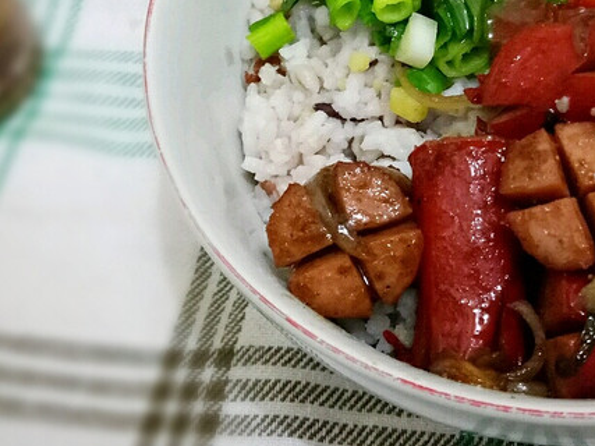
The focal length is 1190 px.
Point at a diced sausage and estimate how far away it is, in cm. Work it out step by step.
Pixel: (464, 254)
Opposite edges: (459, 137), (473, 357)
Size in the image = sqrt((473 - 459)^2 + (357 - 137)^2) = 220 px
Physical size: about 4.1 cm
Depth = focal length * physical size / size in the image = 1190 * 4.1 / 220 = 22.2 cm
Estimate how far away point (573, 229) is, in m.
0.21
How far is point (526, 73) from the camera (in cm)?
23.7
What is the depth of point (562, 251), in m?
0.21
